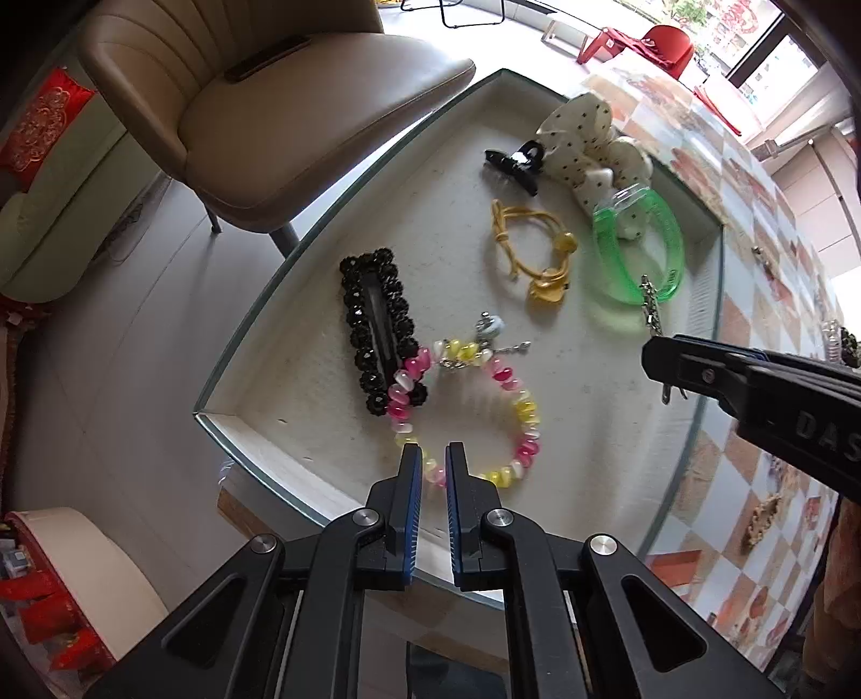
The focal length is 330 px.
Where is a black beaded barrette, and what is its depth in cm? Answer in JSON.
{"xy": [390, 360], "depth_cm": 14.8}
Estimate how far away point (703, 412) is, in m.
0.14
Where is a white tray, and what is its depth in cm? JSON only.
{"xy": [282, 401], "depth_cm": 14.8}
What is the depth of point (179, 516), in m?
0.62
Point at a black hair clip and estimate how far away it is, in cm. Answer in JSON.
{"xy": [524, 163], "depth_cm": 16.6}
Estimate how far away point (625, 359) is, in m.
0.17
